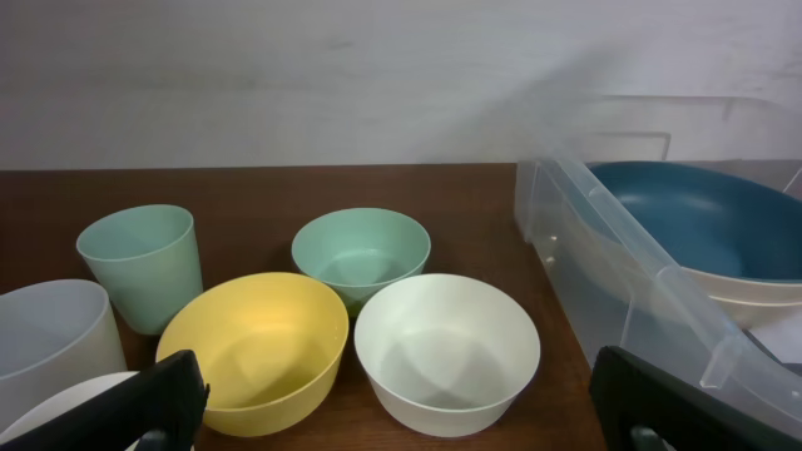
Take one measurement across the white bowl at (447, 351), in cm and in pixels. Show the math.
Real size ~ 11.5 cm
Edges: (384, 289), (504, 410)
Size in the image = sqrt((504 - 384)**2 + (410 - 289)**2) = 170 px
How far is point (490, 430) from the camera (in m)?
0.259
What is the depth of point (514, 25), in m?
0.533
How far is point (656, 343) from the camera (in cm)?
20.5
